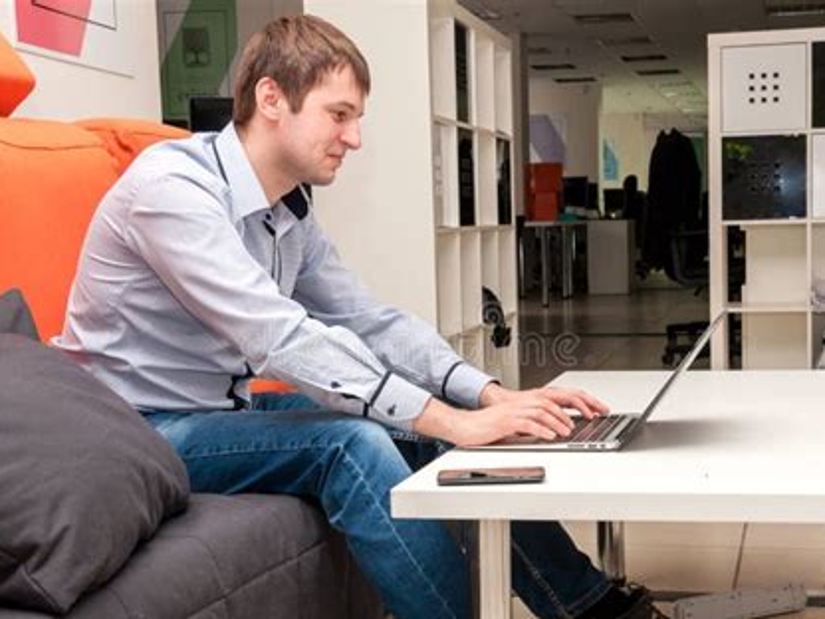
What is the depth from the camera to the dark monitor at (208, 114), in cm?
333.8
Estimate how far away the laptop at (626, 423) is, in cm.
147.7
